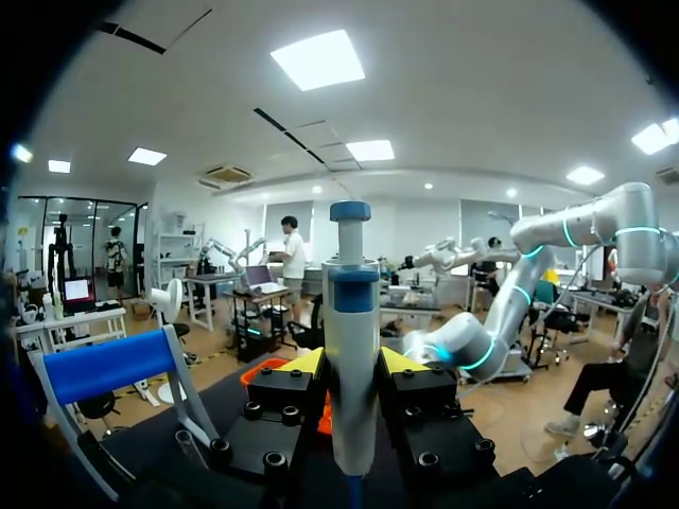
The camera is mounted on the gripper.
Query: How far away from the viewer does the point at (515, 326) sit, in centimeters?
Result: 42.8 centimeters.
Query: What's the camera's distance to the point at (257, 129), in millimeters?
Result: 2191 millimeters.
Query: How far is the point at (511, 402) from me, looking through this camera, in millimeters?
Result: 1235 millimeters.
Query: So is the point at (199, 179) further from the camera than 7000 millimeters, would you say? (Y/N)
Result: N.
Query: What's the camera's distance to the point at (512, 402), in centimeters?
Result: 123.0 centimeters.
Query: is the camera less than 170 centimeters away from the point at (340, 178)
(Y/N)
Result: N.
